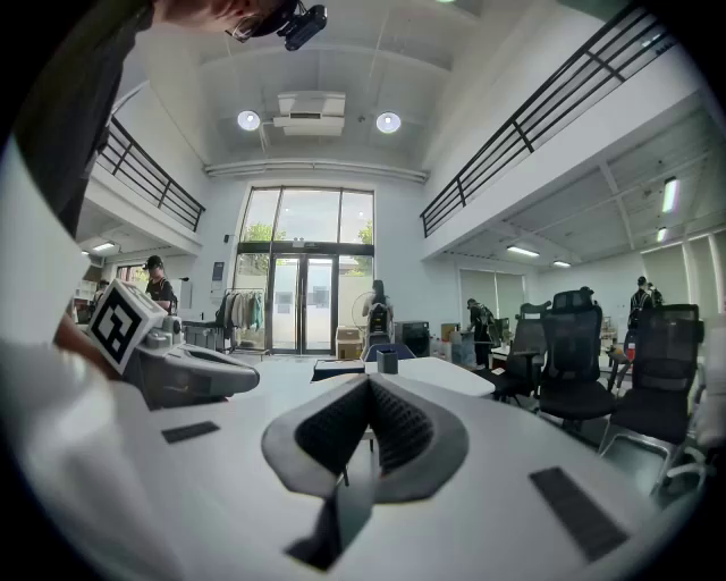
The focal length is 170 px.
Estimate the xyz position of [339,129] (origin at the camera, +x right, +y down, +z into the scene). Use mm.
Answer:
(-781, -4074, 3470)

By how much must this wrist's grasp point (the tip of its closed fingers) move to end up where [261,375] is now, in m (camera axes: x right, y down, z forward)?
(-0.550, 0.402, 0.628)

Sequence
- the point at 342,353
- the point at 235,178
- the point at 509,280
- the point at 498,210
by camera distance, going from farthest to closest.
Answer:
the point at 509,280 > the point at 235,178 > the point at 342,353 > the point at 498,210

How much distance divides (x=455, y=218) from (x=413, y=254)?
1.685 metres

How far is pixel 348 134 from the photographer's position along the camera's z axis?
4.104 m

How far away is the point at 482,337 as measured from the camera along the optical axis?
3523mm

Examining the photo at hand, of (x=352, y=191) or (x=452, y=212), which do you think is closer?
(x=452, y=212)

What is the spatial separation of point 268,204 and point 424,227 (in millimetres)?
4721

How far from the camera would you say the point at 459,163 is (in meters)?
3.076

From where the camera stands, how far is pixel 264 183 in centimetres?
425.5

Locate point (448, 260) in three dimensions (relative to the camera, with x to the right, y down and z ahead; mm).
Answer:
(2395, -800, 4885)

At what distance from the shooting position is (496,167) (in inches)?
85.90

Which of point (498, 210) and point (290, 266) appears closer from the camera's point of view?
point (498, 210)

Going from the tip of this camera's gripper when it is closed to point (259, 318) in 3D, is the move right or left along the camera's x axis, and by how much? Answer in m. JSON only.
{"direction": "left", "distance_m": 2.534}

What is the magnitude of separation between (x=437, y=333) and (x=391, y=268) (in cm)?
219.1

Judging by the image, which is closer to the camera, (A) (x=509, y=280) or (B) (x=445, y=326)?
(B) (x=445, y=326)

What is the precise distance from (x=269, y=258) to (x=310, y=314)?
187.7 cm

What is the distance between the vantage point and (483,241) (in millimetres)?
3695

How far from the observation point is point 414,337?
3.409 m

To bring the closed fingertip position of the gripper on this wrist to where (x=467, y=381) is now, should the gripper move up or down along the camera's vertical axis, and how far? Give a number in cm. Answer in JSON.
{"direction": "down", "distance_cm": 42.4}

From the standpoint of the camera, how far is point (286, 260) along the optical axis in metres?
4.286

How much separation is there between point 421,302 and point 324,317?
2.593 m

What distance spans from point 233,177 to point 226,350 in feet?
16.519

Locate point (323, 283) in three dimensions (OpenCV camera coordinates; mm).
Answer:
(-1205, -95, 4385)

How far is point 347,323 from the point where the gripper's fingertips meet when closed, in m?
4.343

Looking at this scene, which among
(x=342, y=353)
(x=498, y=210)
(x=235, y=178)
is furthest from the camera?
(x=235, y=178)

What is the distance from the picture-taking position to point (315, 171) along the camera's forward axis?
450.0 centimetres
